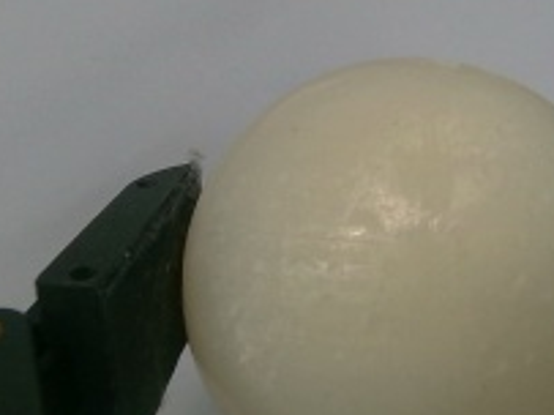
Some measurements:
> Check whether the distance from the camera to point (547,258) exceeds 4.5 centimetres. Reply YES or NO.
YES
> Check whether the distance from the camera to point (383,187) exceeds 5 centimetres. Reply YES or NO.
YES
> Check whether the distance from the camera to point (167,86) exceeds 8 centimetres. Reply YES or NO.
YES
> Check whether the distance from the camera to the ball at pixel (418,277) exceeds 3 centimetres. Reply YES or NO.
YES
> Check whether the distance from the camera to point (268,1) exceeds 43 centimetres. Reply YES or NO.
NO
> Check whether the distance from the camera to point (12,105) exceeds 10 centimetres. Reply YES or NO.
YES
